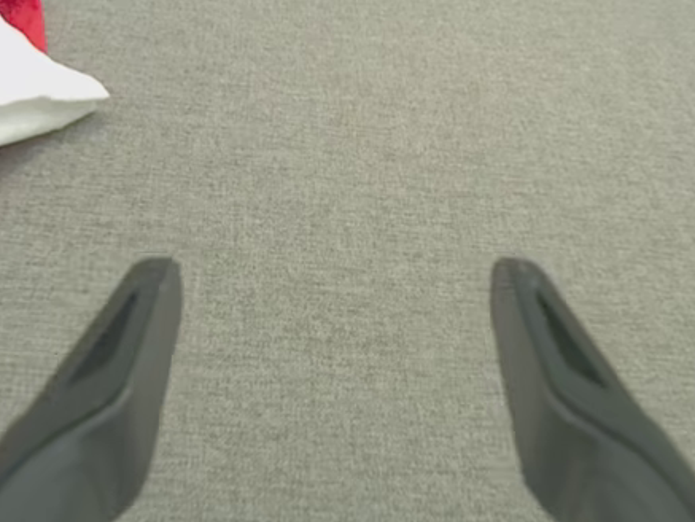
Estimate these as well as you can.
I'd like the distance from the camera to the point at 217,395.
[A] 10.1 cm
[B] 5.3 cm
[C] 19.0 cm
[D] 36.0 cm
C
the depth at the point at 337,403?
[A] 27.6 cm
[B] 19.5 cm
B
Depth of the point at 283,163 from the viewer?
[A] 79.9 cm
[B] 25.1 cm
[C] 44.7 cm
B
What distance is the point at 671,495 from the camera at?
[A] 7.5 cm
[B] 13.4 cm
A
Determine the additional camera distance of the point at 337,163 over the point at 447,476.
[A] 4.7 cm
[B] 6.7 cm
B
Tell me the distance from the camera to the point at 248,148.
[A] 25.2 cm
[B] 50.2 cm
[C] 199.0 cm
[D] 99.9 cm
A
